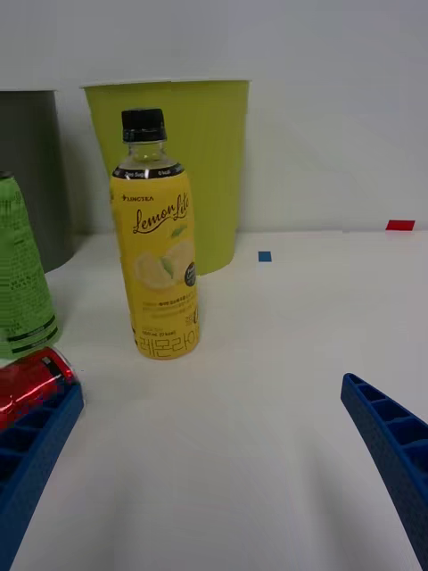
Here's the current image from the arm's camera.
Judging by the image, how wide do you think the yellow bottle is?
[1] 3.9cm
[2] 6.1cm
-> 2
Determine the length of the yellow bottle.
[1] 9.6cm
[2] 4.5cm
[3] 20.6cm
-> 3
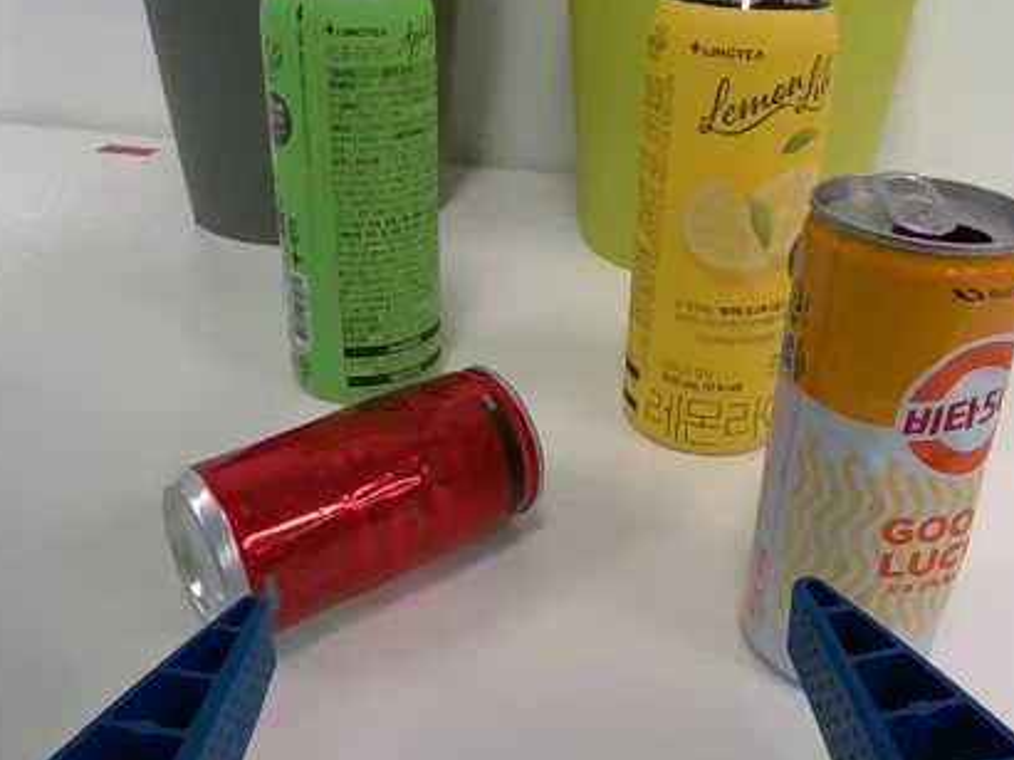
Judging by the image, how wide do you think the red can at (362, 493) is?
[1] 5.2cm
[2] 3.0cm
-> 1
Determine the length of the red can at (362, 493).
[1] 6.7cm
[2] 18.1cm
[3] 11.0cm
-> 3
